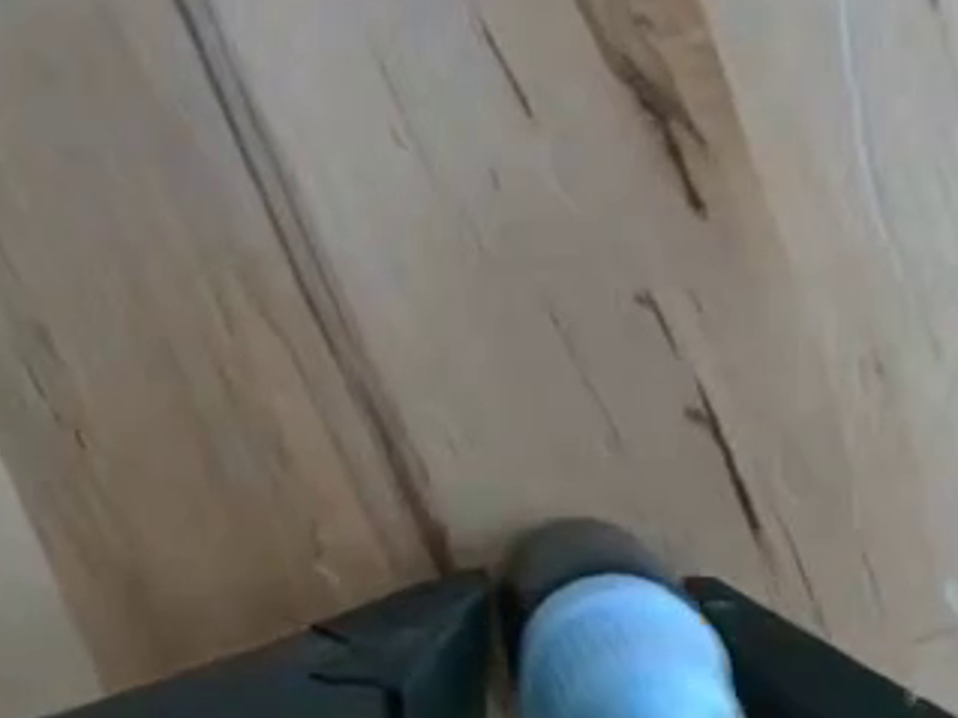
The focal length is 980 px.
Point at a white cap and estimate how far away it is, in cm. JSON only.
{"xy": [626, 698], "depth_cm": 7.7}
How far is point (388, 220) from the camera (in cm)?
10.5
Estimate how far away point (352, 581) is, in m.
0.109
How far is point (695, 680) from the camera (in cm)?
7.9
